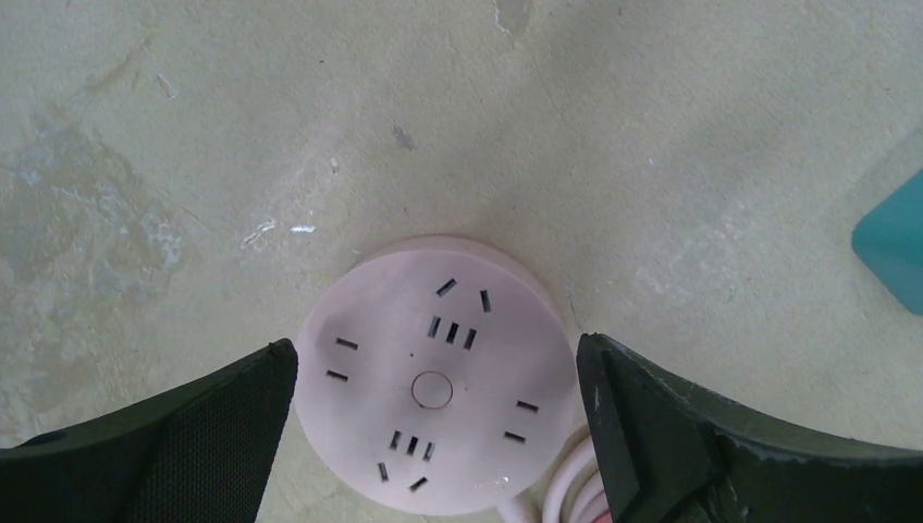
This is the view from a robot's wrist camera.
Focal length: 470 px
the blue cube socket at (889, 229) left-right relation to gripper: right
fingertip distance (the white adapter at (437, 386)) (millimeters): 22
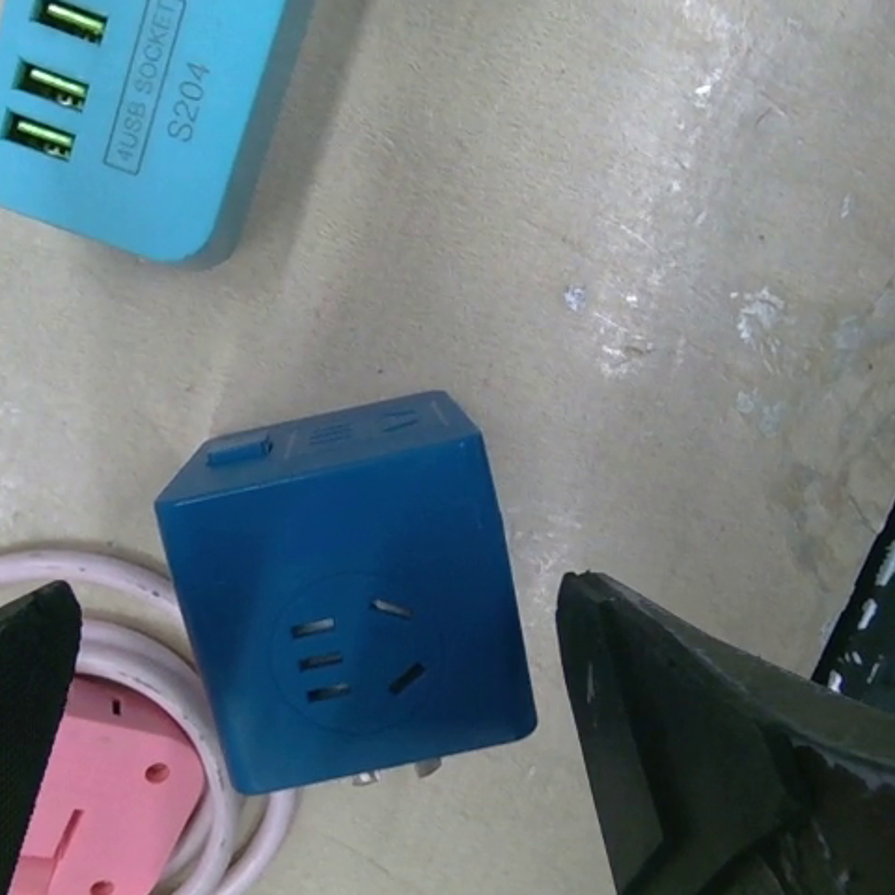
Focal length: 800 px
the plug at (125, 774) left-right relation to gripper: left
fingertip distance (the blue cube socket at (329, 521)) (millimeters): 19
